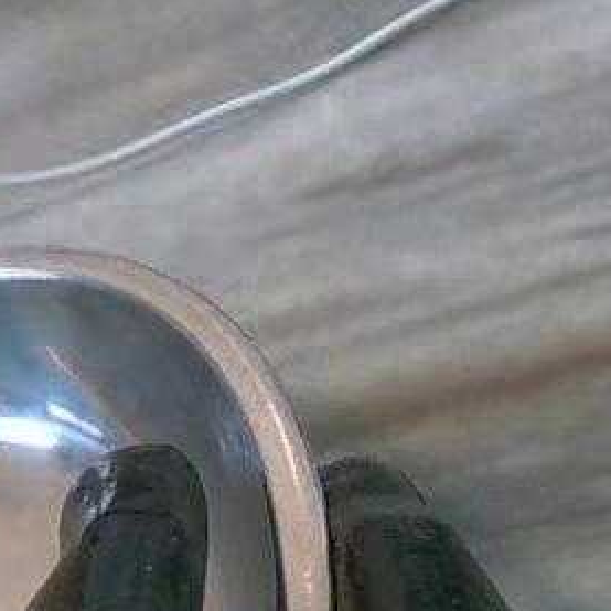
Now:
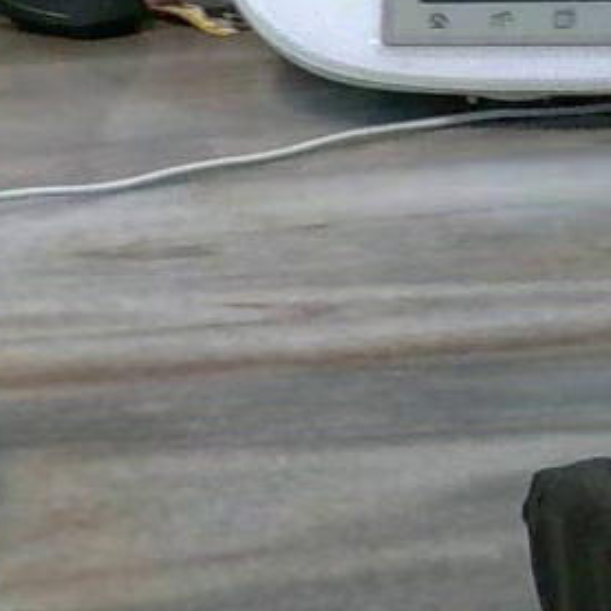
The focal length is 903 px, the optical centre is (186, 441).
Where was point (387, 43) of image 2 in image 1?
out of view
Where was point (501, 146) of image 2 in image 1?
out of view
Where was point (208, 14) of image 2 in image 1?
out of view
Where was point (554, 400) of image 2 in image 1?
out of view
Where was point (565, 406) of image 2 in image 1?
out of view
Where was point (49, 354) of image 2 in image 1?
[328, 382]
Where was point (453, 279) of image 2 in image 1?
out of view
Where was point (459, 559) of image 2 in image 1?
out of view
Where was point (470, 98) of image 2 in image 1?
out of view
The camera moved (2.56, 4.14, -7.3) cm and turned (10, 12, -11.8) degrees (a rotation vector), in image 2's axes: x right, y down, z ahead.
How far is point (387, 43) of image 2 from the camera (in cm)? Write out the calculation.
Match in image 1: out of view, so can't triangulate
Depth by eye ≈ 36.8 cm
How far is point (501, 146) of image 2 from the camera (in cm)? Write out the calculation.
Match in image 1: out of view, so can't triangulate
Depth by eye ≈ 35.3 cm
